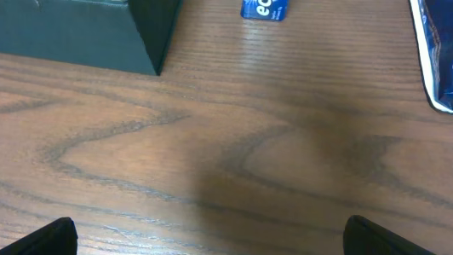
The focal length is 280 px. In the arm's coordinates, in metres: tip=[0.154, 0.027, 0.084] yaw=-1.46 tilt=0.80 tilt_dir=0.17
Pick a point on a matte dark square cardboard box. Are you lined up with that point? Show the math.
Matte dark square cardboard box: pixel (98, 32)
Where the gripper would land, going straight down: (214, 241)
Offset right in the picture: about -0.079 m
Offset up in the picture: about 0.133 m
Picture right, in the arm's axes = (cos(yaw), sin(yaw)) = (cos(-1.46), sin(-1.46)) = (0.111, -0.994)
Picture up, in the arm's axes = (-sin(yaw), cos(yaw)) = (0.994, 0.111)
Move = offset right * picture right + offset up * picture up = -0.079 * (0.111, -0.994) + 0.133 * (0.994, 0.111) = (0.123, 0.093) m
Goal = tip + move = (0.154, 0.027) + (0.123, 0.093) = (0.277, 0.120) m
Distance to move = sqrt(0.123^2 + 0.093^2) = 0.154 m
Lined up (within 0.02 m)? 0.154 >= 0.02, so no
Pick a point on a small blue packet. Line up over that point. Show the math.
Small blue packet: pixel (258, 6)
Where the gripper would land, going straight down: (214, 241)
Offset right in the picture: about 0.038 m
Offset up in the picture: about 0.184 m
Picture right, in the arm's axes = (cos(yaw), sin(yaw)) = (cos(-1.46), sin(-1.46)) = (0.111, -0.994)
Picture up, in the arm's axes = (-sin(yaw), cos(yaw)) = (0.994, 0.111)
Move = offset right * picture right + offset up * picture up = 0.038 * (0.111, -0.994) + 0.184 * (0.994, 0.111) = (0.187, -0.017) m
Goal = tip + move = (0.154, 0.027) + (0.187, -0.017) = (0.341, 0.010) m
Distance to move = sqrt(0.187^2 + (-0.017)^2) = 0.188 m
Lined up to begin with (within 0.02 m)? 0.188 >= 0.02, so no
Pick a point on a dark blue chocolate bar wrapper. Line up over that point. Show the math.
Dark blue chocolate bar wrapper: pixel (444, 18)
Where the gripper would land, going straight down: (214, 241)
Offset right in the picture: about 0.178 m
Offset up in the picture: about 0.162 m
Picture right, in the arm's axes = (cos(yaw), sin(yaw)) = (cos(-1.46), sin(-1.46)) = (0.111, -0.994)
Picture up, in the arm's axes = (-sin(yaw), cos(yaw)) = (0.994, 0.111)
Move = offset right * picture right + offset up * picture up = 0.178 * (0.111, -0.994) + 0.162 * (0.994, 0.111) = (0.181, -0.159) m
Goal = tip + move = (0.154, 0.027) + (0.181, -0.159) = (0.335, -0.132) m
Distance to move = sqrt(0.181^2 + (-0.159)^2) = 0.241 m
Lined up to begin with (within 0.02 m)? 0.241 >= 0.02, so no
